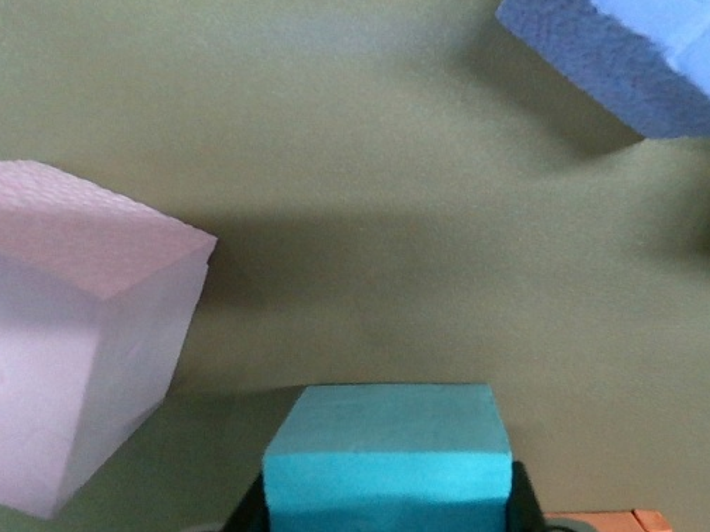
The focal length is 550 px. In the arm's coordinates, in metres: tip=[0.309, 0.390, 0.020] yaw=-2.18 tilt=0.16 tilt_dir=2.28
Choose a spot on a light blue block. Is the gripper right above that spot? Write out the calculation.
Light blue block: pixel (385, 503)
Where the gripper would land: (394, 485)
Gap right in the picture ~ 0.001 m
Gap up in the picture ~ 0.016 m, after correcting for the viewing angle (in raw pixels, the point is below the landing spot)
Picture right, in the arm's axes = (cos(yaw), sin(yaw)) = (cos(-2.18), sin(-2.18)) = (-0.572, -0.820)
Picture up, in the arm's axes = (-sin(yaw), cos(yaw)) = (0.820, -0.572)
Move = gap right * picture right + gap up * picture up = 0.001 * (-0.572, -0.820) + 0.016 * (0.820, -0.572) = (0.013, -0.010) m
Target = tip + move = (0.309, 0.390) + (0.013, -0.010) = (0.322, 0.380) m
Length of the move = sqrt(0.013**2 + (-0.010)**2) = 0.016 m
Lined up (within 0.02 m)? 0.016 < 0.02, so yes
